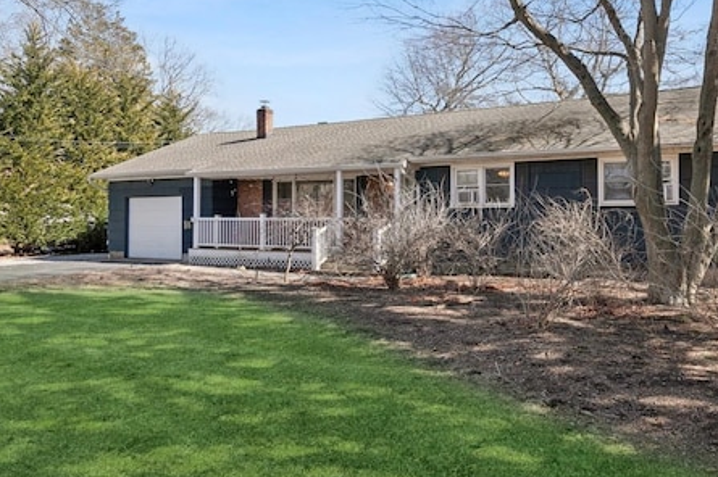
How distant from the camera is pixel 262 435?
13.4 feet

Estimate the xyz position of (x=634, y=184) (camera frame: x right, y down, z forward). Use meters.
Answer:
(3.92, -0.77, 8.32)

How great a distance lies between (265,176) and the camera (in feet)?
55.7

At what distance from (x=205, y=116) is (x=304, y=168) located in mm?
25863

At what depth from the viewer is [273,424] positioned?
14.0 ft

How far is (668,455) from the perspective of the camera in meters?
3.59

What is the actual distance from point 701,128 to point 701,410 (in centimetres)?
516

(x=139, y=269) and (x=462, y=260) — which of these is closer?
(x=462, y=260)

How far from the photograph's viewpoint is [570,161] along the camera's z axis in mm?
13055

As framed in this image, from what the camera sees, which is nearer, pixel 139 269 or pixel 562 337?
pixel 562 337

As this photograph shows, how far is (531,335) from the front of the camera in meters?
6.48

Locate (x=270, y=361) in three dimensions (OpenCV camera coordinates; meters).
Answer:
(-0.83, 1.17, 5.93)

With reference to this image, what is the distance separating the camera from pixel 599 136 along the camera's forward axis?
12777 millimetres

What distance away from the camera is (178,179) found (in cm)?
1807

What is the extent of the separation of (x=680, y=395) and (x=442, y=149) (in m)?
10.6

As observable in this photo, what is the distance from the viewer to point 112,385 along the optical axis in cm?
525

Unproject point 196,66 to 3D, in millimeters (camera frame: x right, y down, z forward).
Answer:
(-9963, -10626, 38257)

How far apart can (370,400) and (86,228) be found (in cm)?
1994

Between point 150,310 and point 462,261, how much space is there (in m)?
5.45

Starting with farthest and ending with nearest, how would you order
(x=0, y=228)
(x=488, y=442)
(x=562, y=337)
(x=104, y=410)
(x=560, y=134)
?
1. (x=0, y=228)
2. (x=560, y=134)
3. (x=562, y=337)
4. (x=104, y=410)
5. (x=488, y=442)

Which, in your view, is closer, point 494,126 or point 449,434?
point 449,434

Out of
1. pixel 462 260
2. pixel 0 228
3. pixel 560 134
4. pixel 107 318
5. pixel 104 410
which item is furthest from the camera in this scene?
pixel 0 228

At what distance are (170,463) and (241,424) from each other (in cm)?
67
